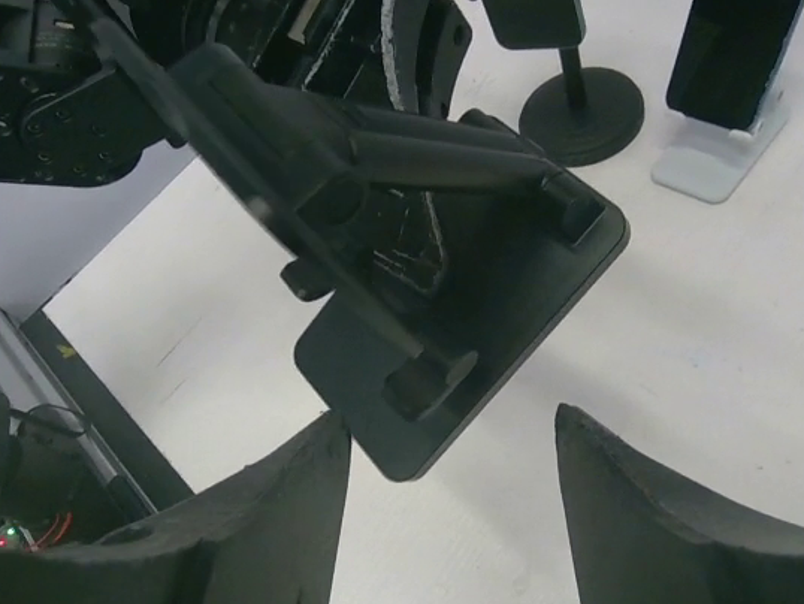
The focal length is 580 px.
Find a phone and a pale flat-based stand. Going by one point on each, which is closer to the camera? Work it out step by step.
Phone: pixel (740, 29), depth ≈ 38.5 cm
Pale flat-based stand: pixel (710, 157), depth ≈ 46.7 cm
Comparison: 38.5 < 46.7
Answer: phone
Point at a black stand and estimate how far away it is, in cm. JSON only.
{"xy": [583, 115], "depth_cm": 51.3}
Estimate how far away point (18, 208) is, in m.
0.652
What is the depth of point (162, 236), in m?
0.646
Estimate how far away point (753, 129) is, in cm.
41.5
